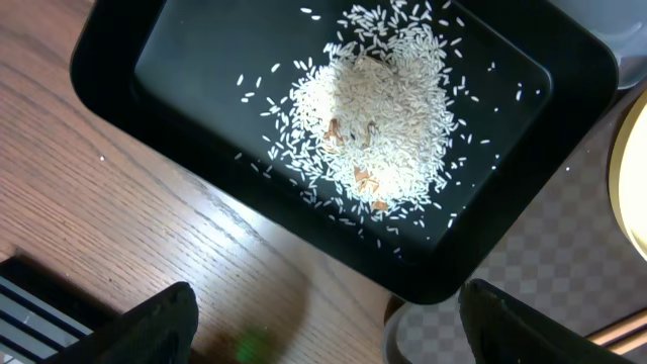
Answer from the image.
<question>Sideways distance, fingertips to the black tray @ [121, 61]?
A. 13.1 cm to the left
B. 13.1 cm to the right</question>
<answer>A. 13.1 cm to the left</answer>
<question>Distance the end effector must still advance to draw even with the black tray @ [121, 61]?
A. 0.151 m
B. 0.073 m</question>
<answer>A. 0.151 m</answer>
